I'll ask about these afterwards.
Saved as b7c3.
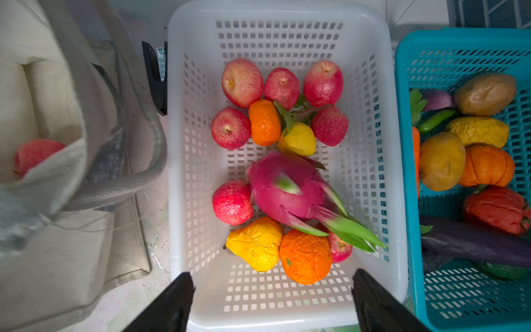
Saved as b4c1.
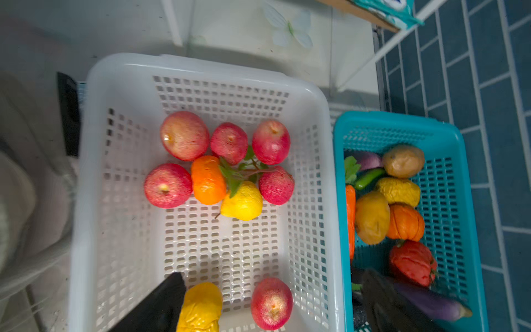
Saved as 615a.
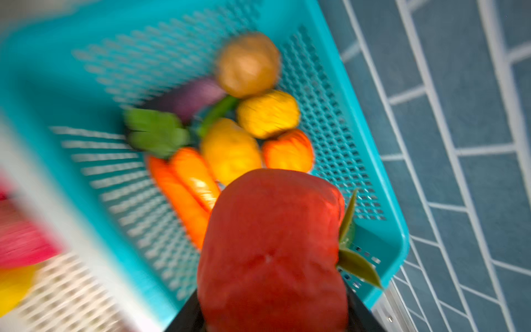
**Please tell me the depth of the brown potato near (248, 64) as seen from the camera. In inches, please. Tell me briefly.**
About 7.7 inches from the camera.

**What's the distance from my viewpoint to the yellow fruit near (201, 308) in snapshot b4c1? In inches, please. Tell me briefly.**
Maybe 8.6 inches.

